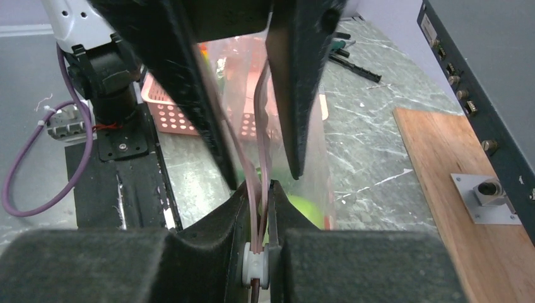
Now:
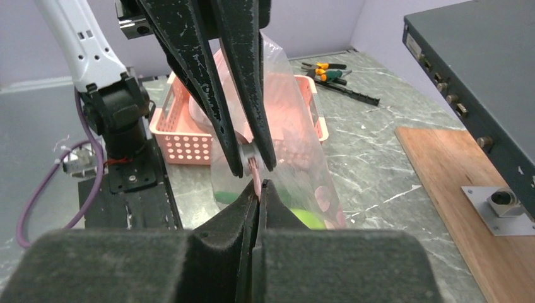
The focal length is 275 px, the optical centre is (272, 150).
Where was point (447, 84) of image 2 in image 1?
[459, 77]
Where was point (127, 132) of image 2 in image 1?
[117, 97]
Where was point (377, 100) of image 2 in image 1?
[379, 77]
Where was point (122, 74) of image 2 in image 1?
[113, 36]
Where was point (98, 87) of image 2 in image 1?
[85, 49]
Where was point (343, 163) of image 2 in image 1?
[339, 141]
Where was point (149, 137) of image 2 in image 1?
[140, 101]
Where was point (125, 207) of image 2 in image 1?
[115, 176]
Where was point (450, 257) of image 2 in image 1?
hidden
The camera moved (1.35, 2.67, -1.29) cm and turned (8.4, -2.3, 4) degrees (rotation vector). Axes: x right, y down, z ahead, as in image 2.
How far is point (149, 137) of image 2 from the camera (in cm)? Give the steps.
In image 1: (140, 101)
Lens distortion: small
Corrected for the turn = (140, 101) rotated by (-8.4, 2.3, -4) degrees = (153, 151)
Parallax in y = 151 − 137 = 14 px
Pixels from centre = 151 − 150 = 1 px
Depth = (focal length × move down − pixels from centre × move ahead) ÷ parallax = (275 × 2.67 − 1 × (-1.29)) ÷ 14 = (734.25 − (-1.29)) ÷ 14 = 735.54 ÷ 14 = 52.5 cm
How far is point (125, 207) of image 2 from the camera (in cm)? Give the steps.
In image 1: (115, 176)
Lens distortion: small
Corrected for the turn = (115, 176) rotated by (-8.4, 2.3, -4) degrees = (129, 227)
Parallax in y = 227 − 207 = 20 px
Pixels from centre = 227 − 150 = 77 px
Depth = (focal length × move down − pixels from centre × move ahead) ÷ parallax = (275 × 2.67 − 77 × (-1.29)) ÷ 20 = (734.25 − (-99.33)) ÷ 20 = 833.58 ÷ 20 = 41.7 cm
